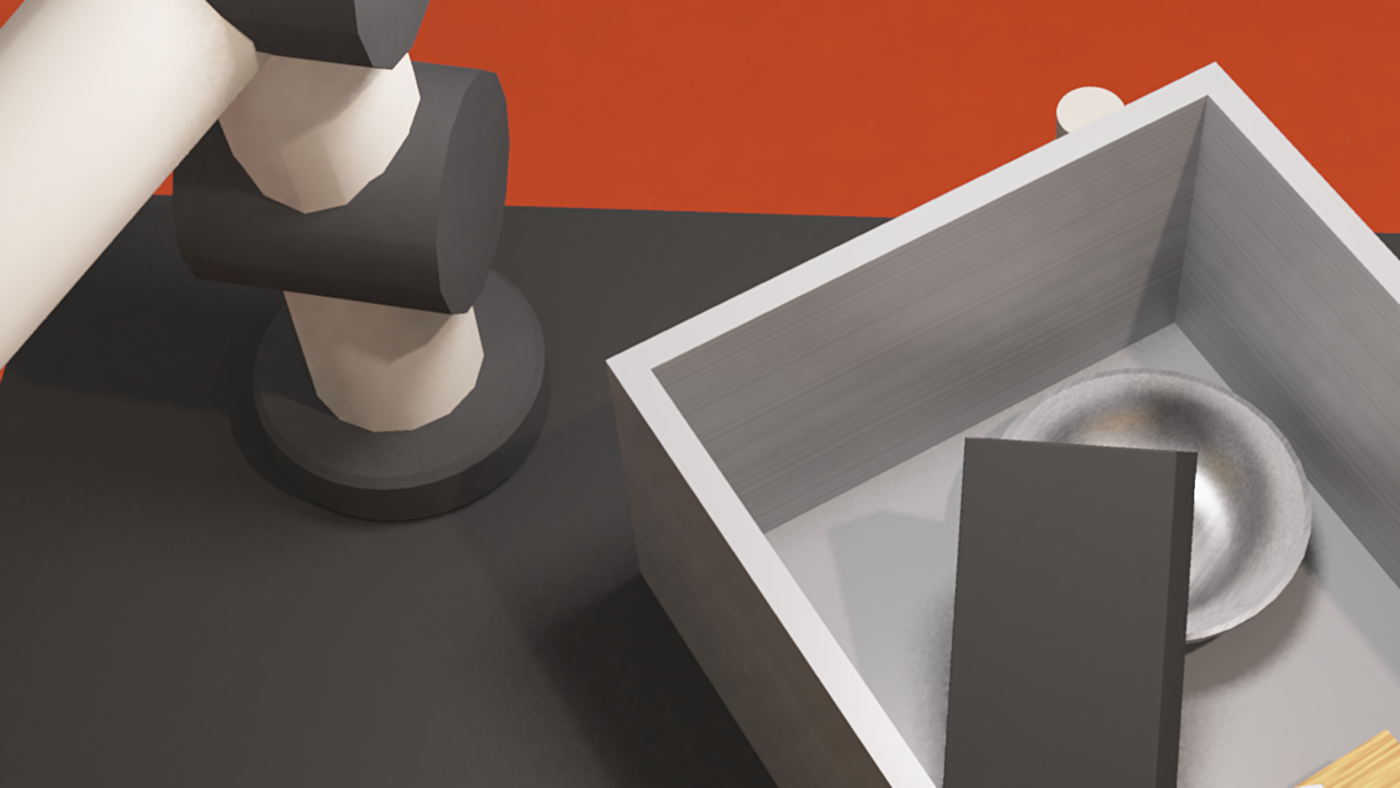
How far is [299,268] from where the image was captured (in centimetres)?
109.0

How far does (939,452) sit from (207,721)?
358mm

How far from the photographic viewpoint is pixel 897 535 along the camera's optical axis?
1198 mm

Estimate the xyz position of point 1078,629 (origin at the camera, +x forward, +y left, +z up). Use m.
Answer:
(1.053, -0.153, -0.095)

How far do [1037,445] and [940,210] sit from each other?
0.109 metres

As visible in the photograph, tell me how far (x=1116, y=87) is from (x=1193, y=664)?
1106 mm

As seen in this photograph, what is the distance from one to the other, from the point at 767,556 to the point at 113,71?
0.304m

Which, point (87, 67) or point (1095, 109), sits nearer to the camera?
point (87, 67)

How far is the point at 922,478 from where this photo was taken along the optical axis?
1215mm

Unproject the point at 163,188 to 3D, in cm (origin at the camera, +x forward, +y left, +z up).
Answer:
(218.8, 45.1, 17.3)

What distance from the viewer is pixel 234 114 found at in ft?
3.358

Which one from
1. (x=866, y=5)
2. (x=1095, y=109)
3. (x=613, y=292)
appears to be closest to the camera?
(x=1095, y=109)

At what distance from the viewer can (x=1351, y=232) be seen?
107.2 cm

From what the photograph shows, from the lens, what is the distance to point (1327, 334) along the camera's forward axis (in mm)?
1118

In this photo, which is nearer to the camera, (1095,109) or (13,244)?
(13,244)

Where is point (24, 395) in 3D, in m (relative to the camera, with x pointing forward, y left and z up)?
(1.279, 0.332, -0.001)

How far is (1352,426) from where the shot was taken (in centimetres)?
113.6

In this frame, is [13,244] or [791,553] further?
[791,553]

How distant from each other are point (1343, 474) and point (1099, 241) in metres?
0.151

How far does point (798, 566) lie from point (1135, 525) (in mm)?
199

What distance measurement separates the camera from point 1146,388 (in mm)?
1199

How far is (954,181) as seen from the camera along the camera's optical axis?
2138mm

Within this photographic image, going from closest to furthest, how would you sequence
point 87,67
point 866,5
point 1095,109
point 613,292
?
point 87,67 < point 1095,109 < point 613,292 < point 866,5
